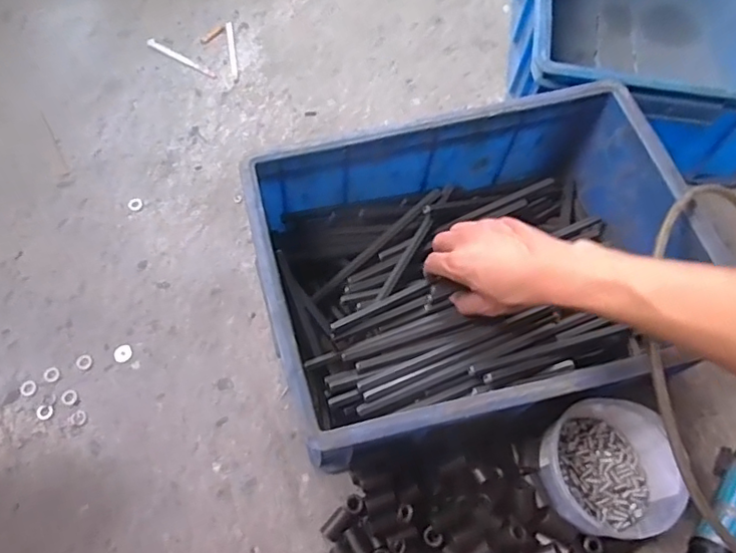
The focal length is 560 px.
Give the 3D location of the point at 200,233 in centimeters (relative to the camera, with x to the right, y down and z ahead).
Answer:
(-20.5, -5.2, 67.5)

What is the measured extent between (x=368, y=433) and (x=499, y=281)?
0.17 m

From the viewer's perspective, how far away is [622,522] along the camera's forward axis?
528mm

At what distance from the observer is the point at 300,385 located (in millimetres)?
446

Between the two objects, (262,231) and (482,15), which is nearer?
(262,231)

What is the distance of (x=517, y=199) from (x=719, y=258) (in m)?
0.20

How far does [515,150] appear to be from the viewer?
65.6 centimetres

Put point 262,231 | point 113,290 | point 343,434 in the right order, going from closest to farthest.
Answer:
point 343,434
point 262,231
point 113,290

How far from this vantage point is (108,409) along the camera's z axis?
56.9 centimetres

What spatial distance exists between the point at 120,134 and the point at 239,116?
158 millimetres

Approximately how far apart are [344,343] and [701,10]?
701mm

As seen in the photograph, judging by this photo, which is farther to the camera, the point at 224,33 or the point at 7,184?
the point at 224,33

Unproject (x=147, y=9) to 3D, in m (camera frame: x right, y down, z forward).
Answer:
(-0.330, -0.397, 0.847)

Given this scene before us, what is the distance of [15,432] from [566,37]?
0.87m

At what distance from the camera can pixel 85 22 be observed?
0.83 metres

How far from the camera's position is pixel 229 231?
0.68m

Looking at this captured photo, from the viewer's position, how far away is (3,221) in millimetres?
665

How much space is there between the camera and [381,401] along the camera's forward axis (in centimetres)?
53.7

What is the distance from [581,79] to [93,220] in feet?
1.89

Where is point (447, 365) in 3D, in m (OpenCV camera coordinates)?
(0.077, 0.088, 0.555)

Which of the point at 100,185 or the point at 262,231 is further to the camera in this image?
the point at 100,185

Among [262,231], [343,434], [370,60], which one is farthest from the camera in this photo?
[370,60]

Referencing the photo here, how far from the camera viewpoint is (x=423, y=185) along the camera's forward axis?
647 millimetres
